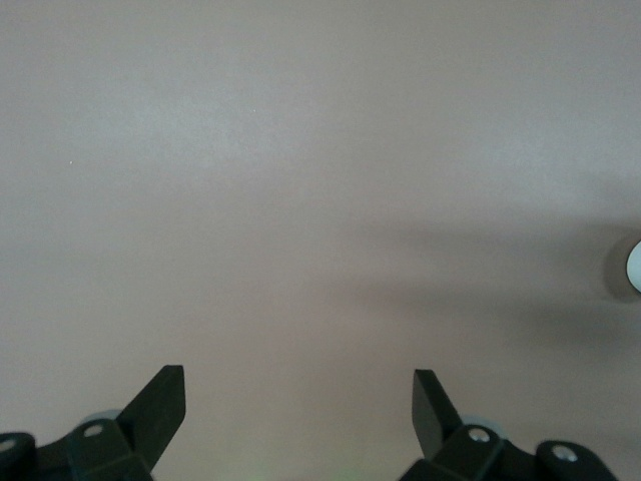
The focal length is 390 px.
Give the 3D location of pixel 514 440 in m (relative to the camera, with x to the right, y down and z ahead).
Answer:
(0.320, 0.329, 0.646)

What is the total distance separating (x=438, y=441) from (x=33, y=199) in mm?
691

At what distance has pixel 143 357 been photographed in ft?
2.079

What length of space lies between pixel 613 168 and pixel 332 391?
1.813 ft

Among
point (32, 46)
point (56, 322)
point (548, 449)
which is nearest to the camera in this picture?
point (548, 449)

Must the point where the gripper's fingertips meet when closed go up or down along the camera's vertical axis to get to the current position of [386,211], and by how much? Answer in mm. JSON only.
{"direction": "up", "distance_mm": 112}

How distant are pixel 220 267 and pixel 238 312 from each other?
3.06 inches

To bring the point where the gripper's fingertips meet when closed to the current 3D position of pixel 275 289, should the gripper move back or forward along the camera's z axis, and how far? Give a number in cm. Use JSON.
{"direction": "forward", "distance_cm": 44.7}

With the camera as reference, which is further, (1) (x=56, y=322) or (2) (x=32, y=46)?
(1) (x=56, y=322)

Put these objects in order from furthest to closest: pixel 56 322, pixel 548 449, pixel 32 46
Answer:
pixel 56 322 > pixel 32 46 > pixel 548 449

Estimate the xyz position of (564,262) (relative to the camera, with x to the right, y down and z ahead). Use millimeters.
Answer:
(374, 27, 598)

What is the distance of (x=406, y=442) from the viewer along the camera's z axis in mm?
651

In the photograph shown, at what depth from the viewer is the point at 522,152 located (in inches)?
22.54

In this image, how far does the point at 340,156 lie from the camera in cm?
57.6

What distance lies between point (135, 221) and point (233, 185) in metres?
0.164

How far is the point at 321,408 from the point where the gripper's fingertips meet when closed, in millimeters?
523

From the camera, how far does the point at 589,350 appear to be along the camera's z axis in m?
0.620

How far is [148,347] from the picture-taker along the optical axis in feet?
2.068

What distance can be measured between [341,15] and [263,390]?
586 mm

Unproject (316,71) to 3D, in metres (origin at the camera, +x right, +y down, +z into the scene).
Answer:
(-0.010, -0.249, 0.557)

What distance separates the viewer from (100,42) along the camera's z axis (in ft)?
1.821

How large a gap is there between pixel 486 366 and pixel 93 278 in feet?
2.120

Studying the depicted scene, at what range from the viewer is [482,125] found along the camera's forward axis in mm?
567

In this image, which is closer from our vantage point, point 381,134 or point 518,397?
point 381,134

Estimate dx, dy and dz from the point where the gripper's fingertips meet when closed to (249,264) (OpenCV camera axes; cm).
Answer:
(-10.4, -3.2, 44.1)

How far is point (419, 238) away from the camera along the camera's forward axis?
595 millimetres
